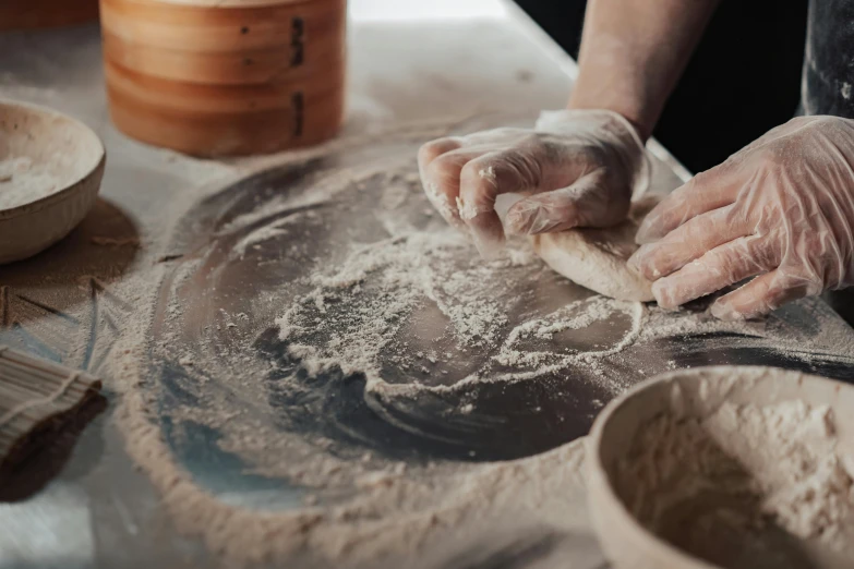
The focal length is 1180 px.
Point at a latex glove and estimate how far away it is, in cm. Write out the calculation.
Pixel: (538, 171)
Opposite edges: (424, 189), (647, 160)
Apparent size = √((647 − 424)² + (189 − 160)²) = 225 px
Physical size ≈ 15.5 cm
Distance = focal length × physical size ÷ apparent size = 1180 × 15.5 ÷ 225 = 81.3 cm
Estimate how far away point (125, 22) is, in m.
0.936
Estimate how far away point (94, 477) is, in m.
0.639
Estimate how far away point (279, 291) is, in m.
0.796
